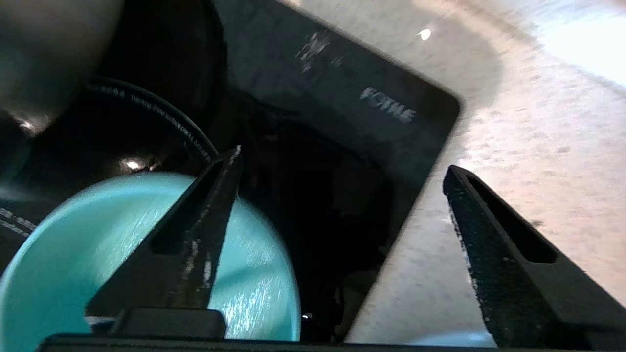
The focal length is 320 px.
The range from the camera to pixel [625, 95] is 6.8 in.
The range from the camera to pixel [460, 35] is 6.6 in.
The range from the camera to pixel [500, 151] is 6.7 in.
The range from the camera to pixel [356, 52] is 7.0 in.
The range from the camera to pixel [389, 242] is 6.7 in.
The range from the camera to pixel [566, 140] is 6.7 in.
